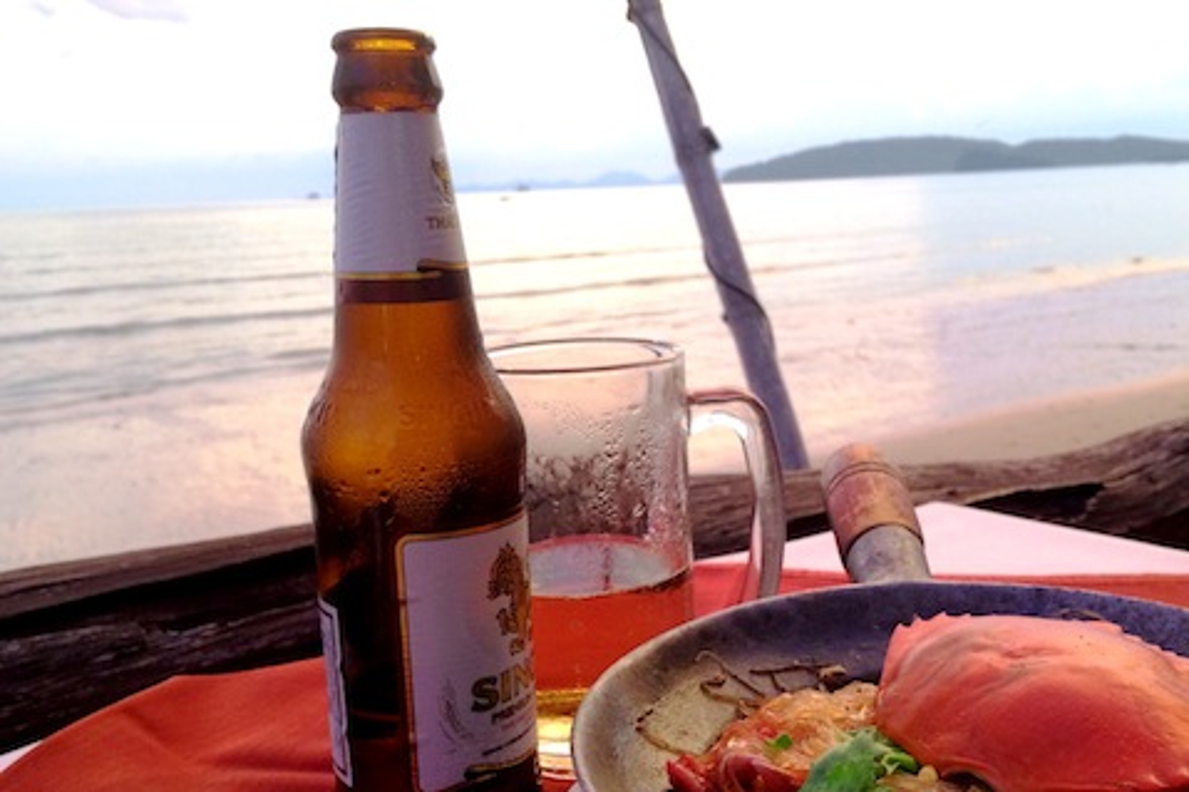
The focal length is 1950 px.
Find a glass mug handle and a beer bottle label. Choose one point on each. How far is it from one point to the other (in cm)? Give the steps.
Glass mug handle: pixel (760, 477), depth ≈ 67.4 cm
Beer bottle label: pixel (467, 654), depth ≈ 52.6 cm
Offset across the image ≈ 10.0 cm
Depth offset = 67.4 - 52.6 = 14.8 cm
Distance = √(offset across the image² + depth offset²) = √(10.0² + 14.8²) = 17.9 cm
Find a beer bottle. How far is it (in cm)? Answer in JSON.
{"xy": [415, 507], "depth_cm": 53.8}
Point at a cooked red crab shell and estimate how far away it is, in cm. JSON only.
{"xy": [1061, 716], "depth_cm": 47.8}
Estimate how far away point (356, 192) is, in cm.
52.6
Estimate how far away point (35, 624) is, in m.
0.798
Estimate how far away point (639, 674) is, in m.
0.527
